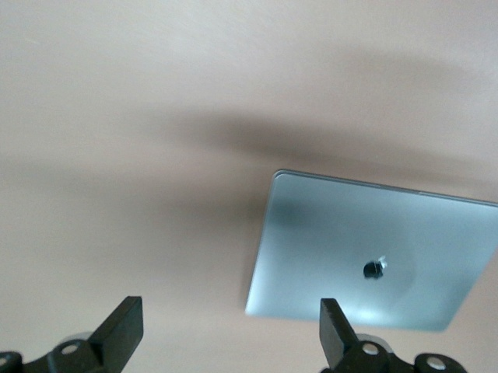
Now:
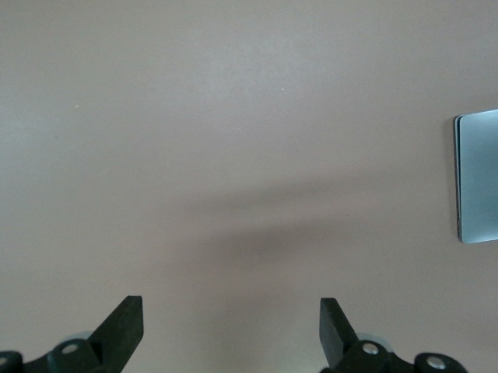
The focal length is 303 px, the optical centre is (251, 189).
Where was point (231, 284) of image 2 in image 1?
out of view
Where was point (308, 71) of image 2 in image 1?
[75, 27]
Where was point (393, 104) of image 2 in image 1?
[197, 125]
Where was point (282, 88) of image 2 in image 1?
[28, 39]
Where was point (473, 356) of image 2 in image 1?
out of view
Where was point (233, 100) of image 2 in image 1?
out of view
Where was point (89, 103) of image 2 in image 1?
out of view
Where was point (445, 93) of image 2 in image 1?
[271, 136]
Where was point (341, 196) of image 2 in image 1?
[103, 223]
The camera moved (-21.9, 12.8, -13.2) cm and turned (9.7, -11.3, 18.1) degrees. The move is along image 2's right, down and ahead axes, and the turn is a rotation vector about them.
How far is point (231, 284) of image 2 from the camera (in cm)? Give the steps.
In image 1: out of view, so can't triangulate
Depth ≈ 53.0 cm
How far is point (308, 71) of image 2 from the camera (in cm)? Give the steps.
In image 1: (75, 27)
Lens distortion: small
With the camera's turn undone = (75, 27) rotated by (-9.7, 11.3, -18.1) degrees = (127, 143)
Shift in x = 127 - 308 = -181 px
Pixels from centre = 127 - 251 = -124 px
Depth = (focal length × move right - pixels from centre × move ahead) / shift = (303 × (-21.9) - (-124) × (-13.2)) / (-181) = (-6635.7 - 1636.8) / (-181) = -8272.5 / (-181) = 45.7 cm
